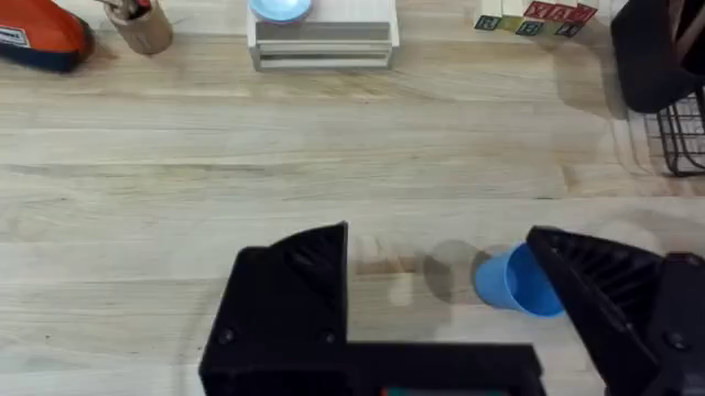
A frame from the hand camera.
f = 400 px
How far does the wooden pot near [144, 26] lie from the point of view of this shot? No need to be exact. About 19 inches
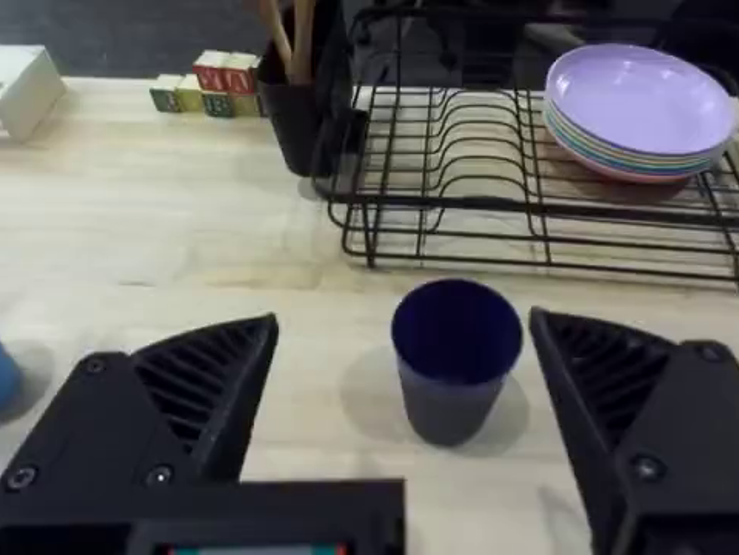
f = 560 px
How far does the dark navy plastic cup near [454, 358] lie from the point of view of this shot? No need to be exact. About 16 inches
